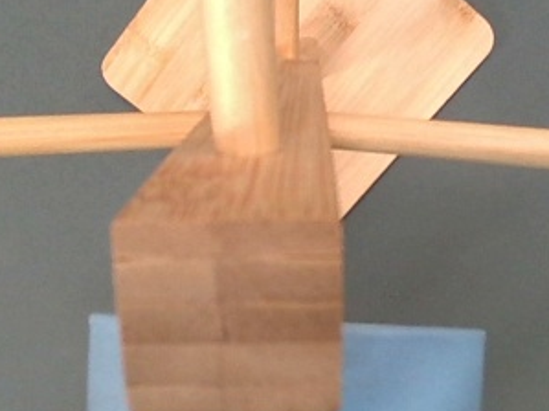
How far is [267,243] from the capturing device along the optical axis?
76 millimetres

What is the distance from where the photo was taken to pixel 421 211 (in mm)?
432

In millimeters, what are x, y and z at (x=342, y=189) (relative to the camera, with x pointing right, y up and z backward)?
(41, 9, -427)

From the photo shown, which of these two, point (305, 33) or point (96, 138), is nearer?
point (96, 138)

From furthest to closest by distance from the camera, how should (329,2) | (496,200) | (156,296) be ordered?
1. (496,200)
2. (329,2)
3. (156,296)

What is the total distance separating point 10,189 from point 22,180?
0.034 ft

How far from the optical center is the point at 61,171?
434 millimetres

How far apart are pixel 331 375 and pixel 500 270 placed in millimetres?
385

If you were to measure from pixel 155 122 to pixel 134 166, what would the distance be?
0.26 meters

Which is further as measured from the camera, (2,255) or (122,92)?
(2,255)

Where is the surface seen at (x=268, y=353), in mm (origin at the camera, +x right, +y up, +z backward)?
(-1, -17, -79)

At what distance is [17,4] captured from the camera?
0.41 meters

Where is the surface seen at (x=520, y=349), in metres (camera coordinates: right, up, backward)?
(0.160, -0.094, -0.454)

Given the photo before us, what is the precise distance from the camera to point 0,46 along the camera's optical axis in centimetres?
41.6

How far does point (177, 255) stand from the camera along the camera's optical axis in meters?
0.08

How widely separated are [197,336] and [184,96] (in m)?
0.34

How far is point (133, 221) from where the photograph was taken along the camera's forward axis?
76 millimetres

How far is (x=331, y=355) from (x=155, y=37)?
35.0 centimetres

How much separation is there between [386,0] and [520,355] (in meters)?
0.24

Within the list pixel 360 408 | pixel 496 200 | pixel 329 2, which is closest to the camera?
pixel 360 408

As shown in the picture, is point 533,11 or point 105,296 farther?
point 105,296

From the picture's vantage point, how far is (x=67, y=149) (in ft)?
0.56

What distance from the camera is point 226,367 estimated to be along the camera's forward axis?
0.262 ft
